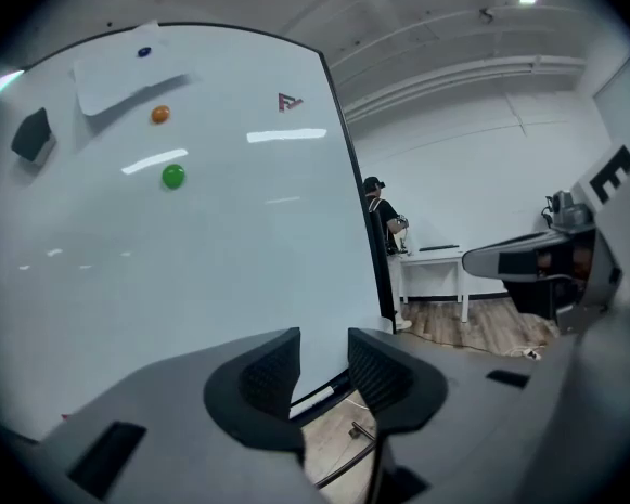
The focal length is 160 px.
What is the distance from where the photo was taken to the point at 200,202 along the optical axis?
0.626 feet

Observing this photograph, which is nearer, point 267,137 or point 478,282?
point 267,137

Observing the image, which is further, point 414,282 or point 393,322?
point 414,282

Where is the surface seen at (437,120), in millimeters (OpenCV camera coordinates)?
(1633, -1792, 1497)

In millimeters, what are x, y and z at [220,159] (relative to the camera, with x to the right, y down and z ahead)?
(-140, -134, 205)

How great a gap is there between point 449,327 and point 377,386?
83.00 inches

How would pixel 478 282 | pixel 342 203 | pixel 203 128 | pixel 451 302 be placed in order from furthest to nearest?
pixel 451 302 > pixel 478 282 > pixel 342 203 > pixel 203 128

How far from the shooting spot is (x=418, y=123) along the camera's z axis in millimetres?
1686

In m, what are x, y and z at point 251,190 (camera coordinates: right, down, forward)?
(-0.096, -0.091, 0.227)

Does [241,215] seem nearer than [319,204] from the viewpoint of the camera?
Yes

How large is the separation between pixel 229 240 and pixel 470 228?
8.027 feet

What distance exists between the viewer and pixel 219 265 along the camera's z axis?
0.201 m

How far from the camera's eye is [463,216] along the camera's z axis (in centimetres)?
156.9

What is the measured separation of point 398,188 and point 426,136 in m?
0.860

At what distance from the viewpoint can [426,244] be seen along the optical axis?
1.941 meters

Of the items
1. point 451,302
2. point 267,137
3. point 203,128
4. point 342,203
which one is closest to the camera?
point 203,128

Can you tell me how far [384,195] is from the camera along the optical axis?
88.93 inches

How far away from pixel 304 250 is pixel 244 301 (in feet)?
0.390

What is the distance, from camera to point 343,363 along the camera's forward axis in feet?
0.957

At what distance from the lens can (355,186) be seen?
0.340m

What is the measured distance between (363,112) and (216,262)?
2655mm

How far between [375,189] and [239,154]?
5.576 feet

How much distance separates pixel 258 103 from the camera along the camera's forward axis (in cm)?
23.4
